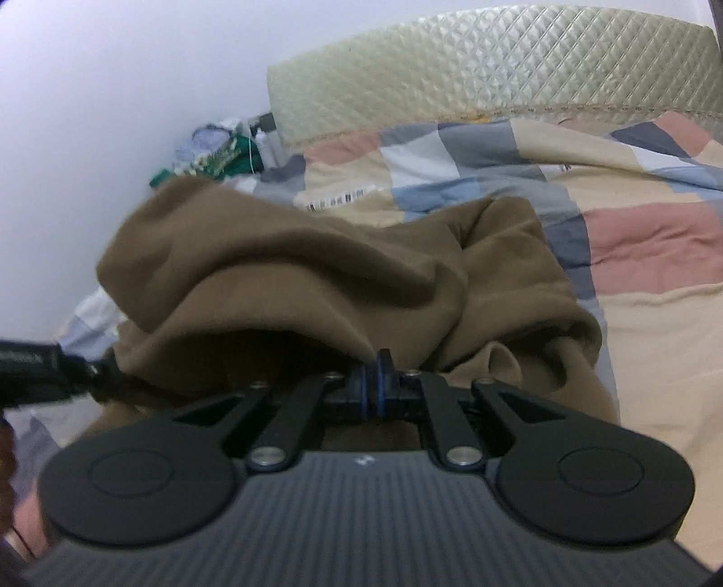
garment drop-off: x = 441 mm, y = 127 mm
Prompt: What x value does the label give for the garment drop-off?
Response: 441 mm

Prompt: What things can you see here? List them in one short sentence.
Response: I can see a black gripper, a brown piece of clothing, a patchwork bed cover, a quilted headboard and some items in the far corner.

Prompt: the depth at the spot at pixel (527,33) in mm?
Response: 734 millimeters

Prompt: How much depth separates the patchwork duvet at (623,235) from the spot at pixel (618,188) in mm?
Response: 90 millimeters

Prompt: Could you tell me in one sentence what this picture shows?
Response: A black gripper is in front of a rumpled brown garment on a bed with a multicoloured patchwork cover and a quilted pale headboard behind it.

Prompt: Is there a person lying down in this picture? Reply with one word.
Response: No

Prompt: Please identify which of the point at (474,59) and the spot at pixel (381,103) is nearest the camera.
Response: the point at (474,59)

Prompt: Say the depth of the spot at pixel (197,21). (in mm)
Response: 1073 millimeters

